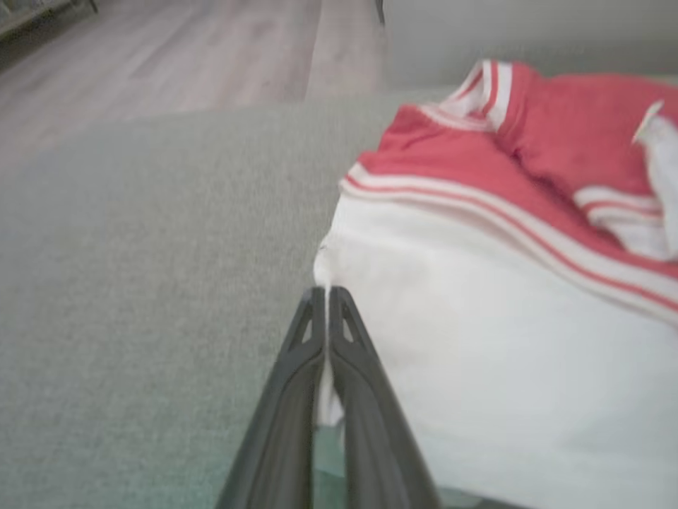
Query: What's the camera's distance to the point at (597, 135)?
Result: 16.3 cm
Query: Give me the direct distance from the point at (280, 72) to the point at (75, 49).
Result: 121.7 cm
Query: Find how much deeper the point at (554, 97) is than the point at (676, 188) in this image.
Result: 5.6 cm
